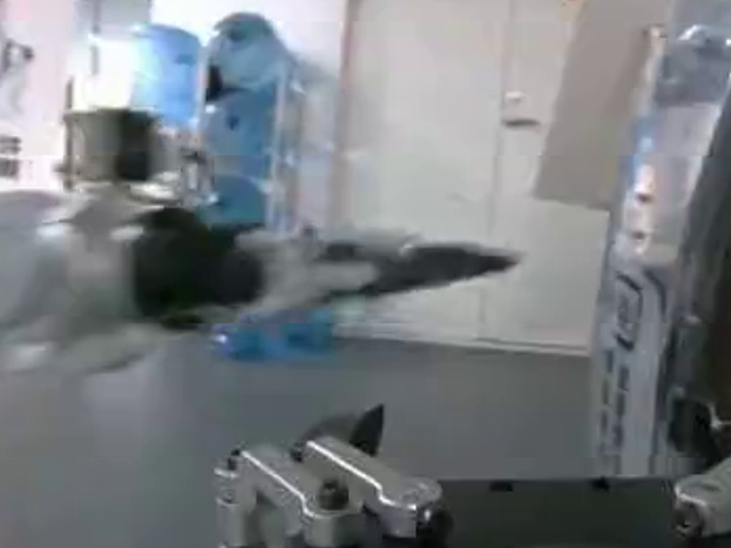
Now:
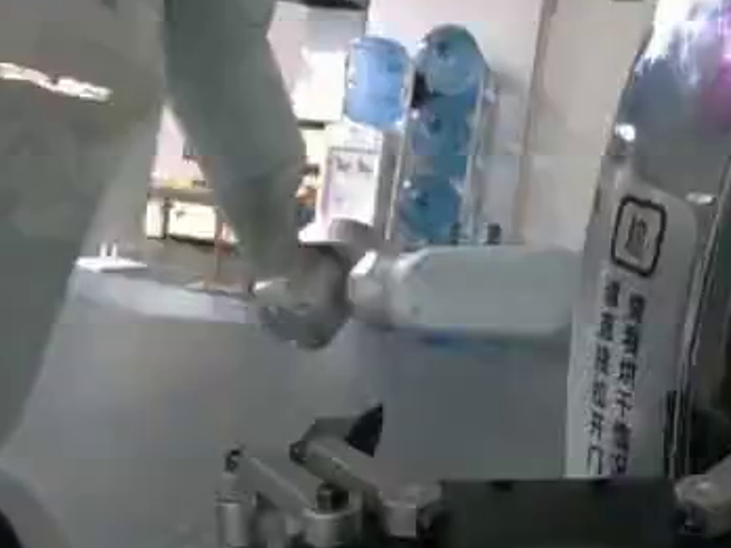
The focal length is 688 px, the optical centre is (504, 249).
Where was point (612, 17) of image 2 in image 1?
[422, 5]
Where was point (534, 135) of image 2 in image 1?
[347, 130]
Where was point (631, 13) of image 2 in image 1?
[442, 1]
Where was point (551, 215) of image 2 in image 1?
[372, 214]
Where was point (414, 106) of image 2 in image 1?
[209, 100]
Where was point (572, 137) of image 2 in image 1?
[390, 130]
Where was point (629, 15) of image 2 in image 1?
[440, 3]
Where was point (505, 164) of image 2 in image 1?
[316, 162]
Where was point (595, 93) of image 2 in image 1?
[412, 83]
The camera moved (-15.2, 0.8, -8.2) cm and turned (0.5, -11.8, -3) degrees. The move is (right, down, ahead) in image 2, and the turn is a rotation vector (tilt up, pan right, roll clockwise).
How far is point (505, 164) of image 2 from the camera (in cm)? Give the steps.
Same point in image 1: (316, 162)
Lens distortion: small
With the camera's turn undone = (316, 162) rotated by (-0.5, 11.8, 3) degrees = (467, 165)
Disparity in x = 467 - 505 = -38 px
Pixels from centre = 467 - 504 = -37 px
Depth = (focal length * move right - pixels from centre * move ahead) / disparity = (688 * (-15.2) - (-37) * (-8.2)) / (-38) = (-10457.6 - 303.4) / (-38) = -10761 / (-38) = 283.2 cm
